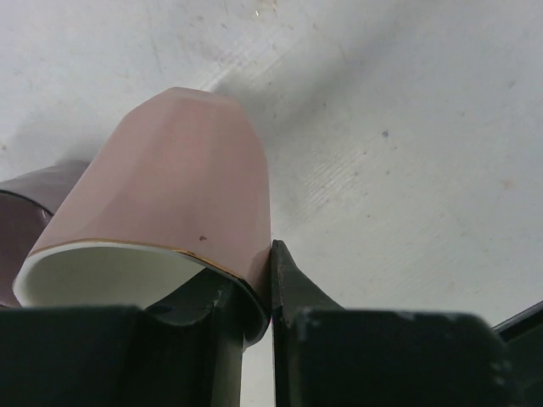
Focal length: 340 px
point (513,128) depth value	24.9 centimeters
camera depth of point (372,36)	23.1 centimeters
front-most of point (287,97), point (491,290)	point (287,97)
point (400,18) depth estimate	22.6 centimeters
